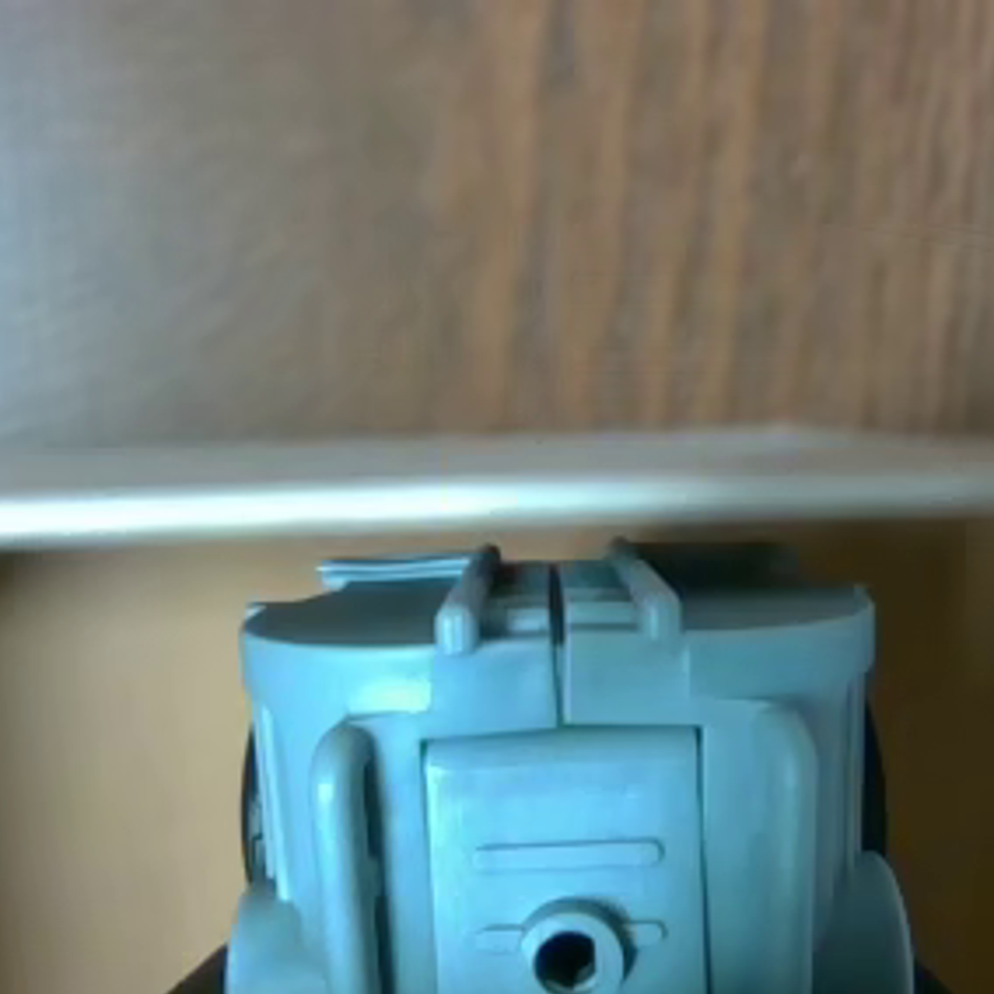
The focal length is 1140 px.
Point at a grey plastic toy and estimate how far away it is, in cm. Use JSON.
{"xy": [568, 974], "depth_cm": 7.2}
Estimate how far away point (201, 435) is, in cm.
17.2
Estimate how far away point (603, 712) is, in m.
0.071
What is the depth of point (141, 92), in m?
0.161
